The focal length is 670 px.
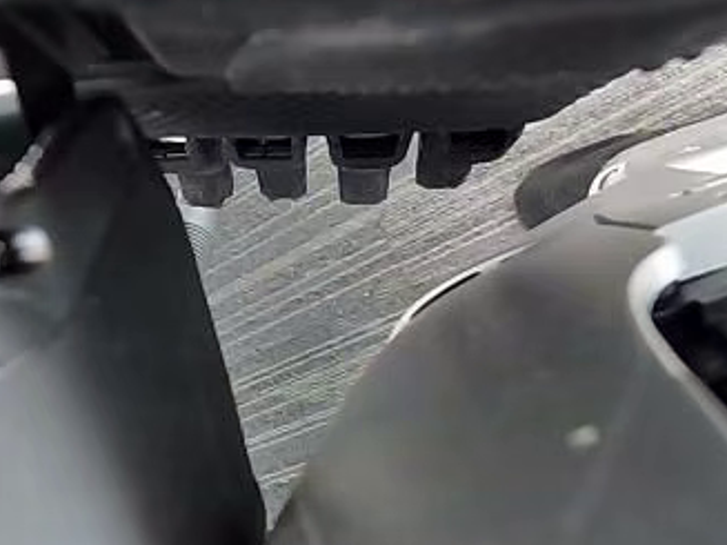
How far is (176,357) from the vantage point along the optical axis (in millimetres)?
62

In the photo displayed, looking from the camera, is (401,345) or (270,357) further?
(270,357)

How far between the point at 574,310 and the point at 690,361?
0.022m

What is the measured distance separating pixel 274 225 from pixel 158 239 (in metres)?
0.649

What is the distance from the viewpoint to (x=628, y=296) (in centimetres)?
9.6

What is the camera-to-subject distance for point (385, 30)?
0.170ft

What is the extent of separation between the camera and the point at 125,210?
60mm

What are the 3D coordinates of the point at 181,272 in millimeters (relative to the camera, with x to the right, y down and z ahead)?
(-19, 0, 67)

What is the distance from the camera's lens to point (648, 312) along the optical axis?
9.7 cm

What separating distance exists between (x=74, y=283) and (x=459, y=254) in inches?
23.72

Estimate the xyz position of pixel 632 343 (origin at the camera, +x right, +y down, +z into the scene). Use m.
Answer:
(0.032, 0.009, 0.083)

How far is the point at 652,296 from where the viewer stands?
105 millimetres

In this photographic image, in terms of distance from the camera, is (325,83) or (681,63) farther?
(681,63)

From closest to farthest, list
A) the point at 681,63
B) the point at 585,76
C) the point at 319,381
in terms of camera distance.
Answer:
the point at 585,76
the point at 681,63
the point at 319,381

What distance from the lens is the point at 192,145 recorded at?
0.111m

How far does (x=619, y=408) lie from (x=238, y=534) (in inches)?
1.68

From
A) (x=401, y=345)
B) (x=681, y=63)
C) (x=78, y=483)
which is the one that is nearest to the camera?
(x=78, y=483)

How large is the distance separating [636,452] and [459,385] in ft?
0.081

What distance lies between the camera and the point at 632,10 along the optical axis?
0.053 metres

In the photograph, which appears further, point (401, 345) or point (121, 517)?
point (401, 345)

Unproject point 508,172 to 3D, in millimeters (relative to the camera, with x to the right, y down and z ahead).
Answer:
(127, -88, 618)

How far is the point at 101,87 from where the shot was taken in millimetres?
68

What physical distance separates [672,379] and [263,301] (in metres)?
0.667
